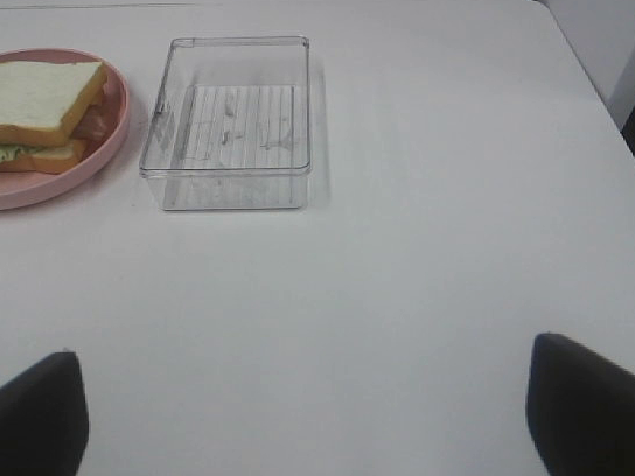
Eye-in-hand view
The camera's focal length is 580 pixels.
- What's the camera's distance to the point at [564, 355]? Round it.
- Roughly 11 cm.
- What's the difference between how far the point at [19, 35] is and how far the point at [539, 230] is from the camera? Round it.
- 17 cm more distance.
- Compute the depth of the point at [508, 404] in camera coordinates. Round it.
- That's 37 cm.
- The point at [43, 60] and the point at [255, 208]: which one is nearer to the camera?
- That would be the point at [255, 208].
- Along the viewing direction, how far away is the point at [520, 370]? Round it.
- Depth: 38 cm.
- Give me the direct distance from the point at [520, 370] to the point at [539, 230]. Round it.
- ~13 cm
